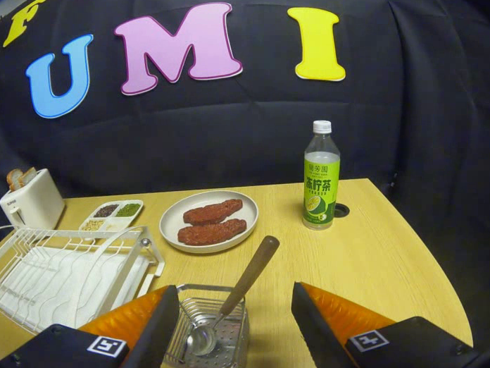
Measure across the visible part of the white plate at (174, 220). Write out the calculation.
Real span ≈ 20.1 cm
Opposite edges: (161, 232), (257, 211)
Apparent span = sqrt((257 - 161)^2 + (232 - 211)^2) = 98 px
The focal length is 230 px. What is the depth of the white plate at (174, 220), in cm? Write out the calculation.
Depth = focal length * real span / apparent span = 230 * 20.1 / 98 = 47.2 cm
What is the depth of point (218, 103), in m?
0.578
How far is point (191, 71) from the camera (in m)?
0.527
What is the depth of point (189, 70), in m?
0.525
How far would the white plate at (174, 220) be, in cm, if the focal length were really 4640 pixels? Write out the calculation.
Depth = focal length * real span / apparent span = 4640 * 20.1 / 98 = 951.7 cm
